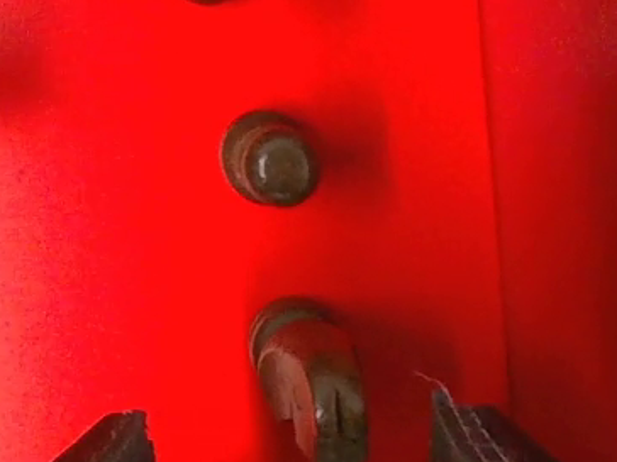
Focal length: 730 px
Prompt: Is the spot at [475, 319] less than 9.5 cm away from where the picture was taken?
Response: No

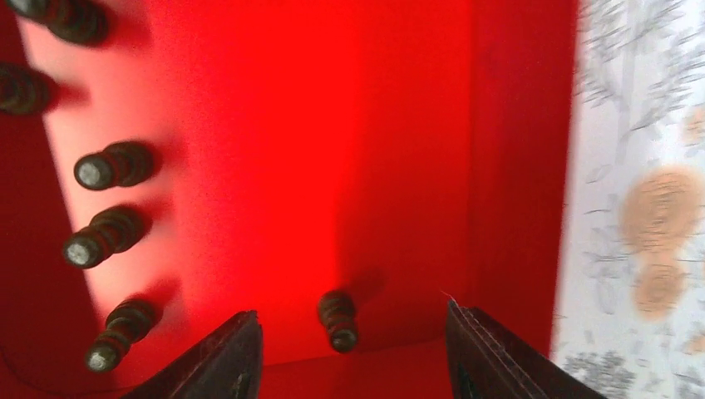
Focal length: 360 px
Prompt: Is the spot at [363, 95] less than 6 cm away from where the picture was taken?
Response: No

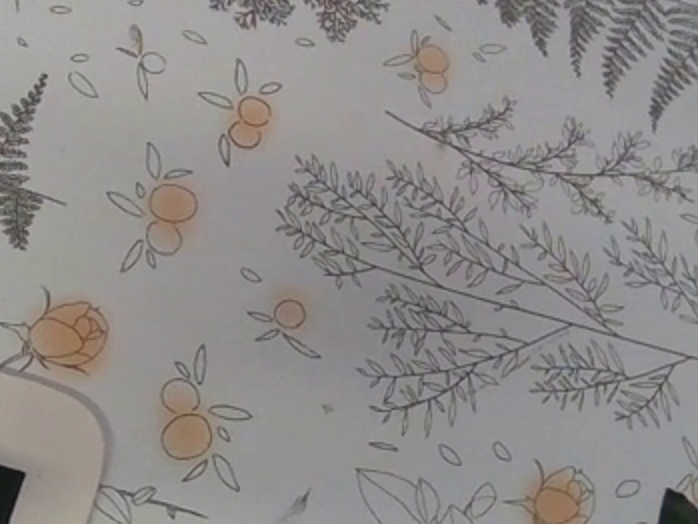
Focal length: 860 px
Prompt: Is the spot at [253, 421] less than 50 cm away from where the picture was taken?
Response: Yes

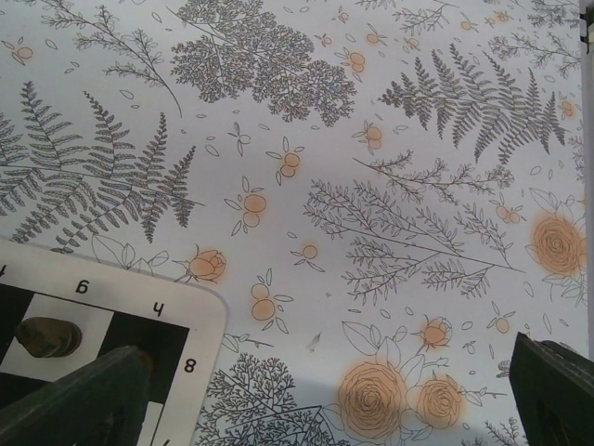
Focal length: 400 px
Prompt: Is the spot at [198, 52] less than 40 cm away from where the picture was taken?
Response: Yes

